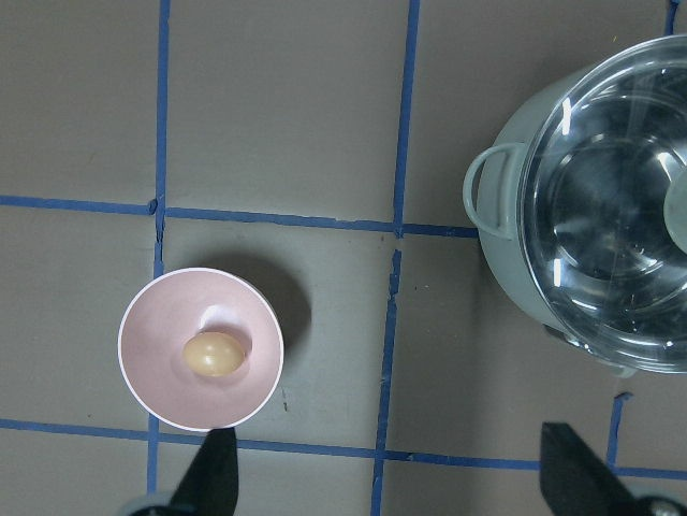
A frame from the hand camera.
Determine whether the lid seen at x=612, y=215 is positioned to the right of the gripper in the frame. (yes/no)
Yes.
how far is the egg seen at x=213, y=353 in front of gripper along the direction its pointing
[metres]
0.310 m.
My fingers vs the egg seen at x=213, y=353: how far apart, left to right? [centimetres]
Left: 14.2 cm.
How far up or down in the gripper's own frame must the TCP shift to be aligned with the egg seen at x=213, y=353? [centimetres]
Down: 6.7 cm.
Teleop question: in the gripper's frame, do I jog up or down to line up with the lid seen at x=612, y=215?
Up.
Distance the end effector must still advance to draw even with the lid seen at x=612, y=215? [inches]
11.8 in.
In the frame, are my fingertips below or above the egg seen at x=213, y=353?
Below.
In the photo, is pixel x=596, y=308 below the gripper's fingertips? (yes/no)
No.
